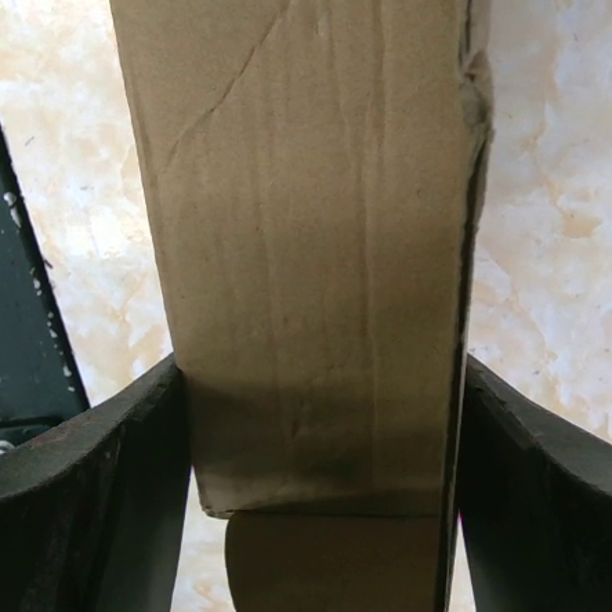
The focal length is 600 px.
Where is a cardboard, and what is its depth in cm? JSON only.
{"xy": [303, 62], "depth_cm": 9.8}
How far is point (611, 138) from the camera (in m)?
0.290
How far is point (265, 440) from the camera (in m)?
0.129
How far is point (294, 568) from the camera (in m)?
0.131
